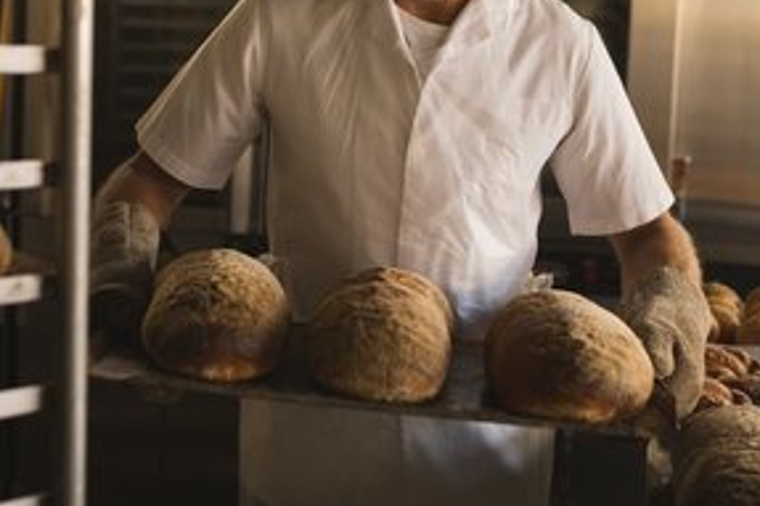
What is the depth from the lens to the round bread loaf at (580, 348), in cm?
122.6
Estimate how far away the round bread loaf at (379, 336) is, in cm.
124.6
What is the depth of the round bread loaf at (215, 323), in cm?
127.0
